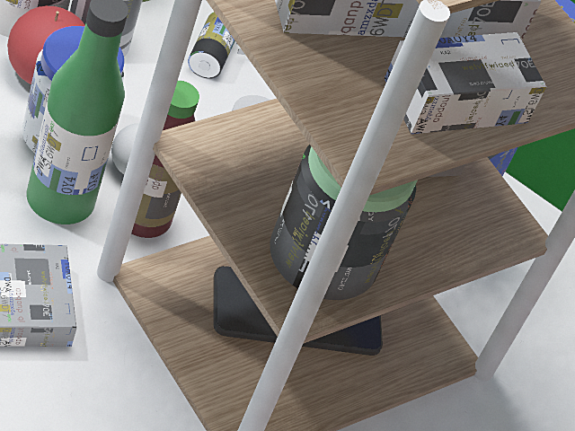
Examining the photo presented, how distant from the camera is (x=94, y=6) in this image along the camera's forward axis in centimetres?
142.4

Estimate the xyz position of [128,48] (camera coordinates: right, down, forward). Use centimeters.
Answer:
(-14.8, -15.5, 172.0)

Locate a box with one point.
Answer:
(474, 84)

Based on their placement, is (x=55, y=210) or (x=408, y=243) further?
(x=55, y=210)

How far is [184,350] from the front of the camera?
4.986 feet

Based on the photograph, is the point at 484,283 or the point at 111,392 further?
the point at 484,283

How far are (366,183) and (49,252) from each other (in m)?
0.420

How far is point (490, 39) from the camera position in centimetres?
127.9

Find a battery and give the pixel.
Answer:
[211,48]

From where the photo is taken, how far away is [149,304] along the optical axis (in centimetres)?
154.0

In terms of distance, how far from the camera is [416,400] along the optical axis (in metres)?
1.557

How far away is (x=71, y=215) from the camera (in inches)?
61.95

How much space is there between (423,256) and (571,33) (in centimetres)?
20.3

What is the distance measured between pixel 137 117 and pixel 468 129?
484 millimetres

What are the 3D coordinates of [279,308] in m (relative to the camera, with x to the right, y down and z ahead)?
(-0.006, 0.068, 1.353)

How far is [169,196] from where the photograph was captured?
1.556 m

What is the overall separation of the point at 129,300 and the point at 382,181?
1.253ft

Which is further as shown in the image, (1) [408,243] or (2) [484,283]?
(2) [484,283]

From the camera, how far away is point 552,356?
5.333 feet
